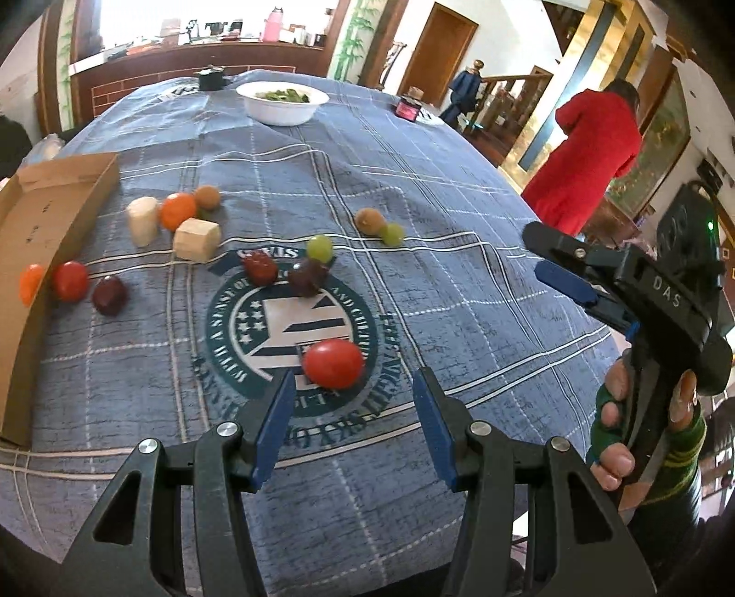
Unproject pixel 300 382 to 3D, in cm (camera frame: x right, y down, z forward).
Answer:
(-3.3, 5.0, 16.7)

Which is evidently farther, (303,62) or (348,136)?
(303,62)

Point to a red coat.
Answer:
[587, 155]

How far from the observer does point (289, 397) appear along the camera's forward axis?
0.356ft

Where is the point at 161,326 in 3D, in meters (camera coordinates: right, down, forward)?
(-0.130, 0.017, 0.159)

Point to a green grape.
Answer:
[318,246]

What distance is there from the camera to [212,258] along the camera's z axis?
20.2 centimetres

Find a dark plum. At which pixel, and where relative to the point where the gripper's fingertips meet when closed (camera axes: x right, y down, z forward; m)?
[307,278], offset (-0.032, -0.051, 0.066)

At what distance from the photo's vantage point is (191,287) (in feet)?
0.599

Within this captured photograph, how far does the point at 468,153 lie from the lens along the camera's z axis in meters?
0.556

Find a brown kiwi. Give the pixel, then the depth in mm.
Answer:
(370, 221), 259 mm

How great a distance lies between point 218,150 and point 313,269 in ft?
0.760

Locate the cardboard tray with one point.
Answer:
[59, 221]

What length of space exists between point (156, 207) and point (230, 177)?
0.339 feet

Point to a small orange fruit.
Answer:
[31,283]

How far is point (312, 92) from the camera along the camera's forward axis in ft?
1.317

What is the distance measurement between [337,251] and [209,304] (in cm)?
11.6

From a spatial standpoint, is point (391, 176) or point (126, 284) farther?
point (391, 176)

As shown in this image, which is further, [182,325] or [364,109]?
[364,109]

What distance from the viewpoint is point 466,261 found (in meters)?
0.293

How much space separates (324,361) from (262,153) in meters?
0.281

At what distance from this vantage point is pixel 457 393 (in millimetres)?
193

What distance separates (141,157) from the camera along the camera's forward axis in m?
0.255
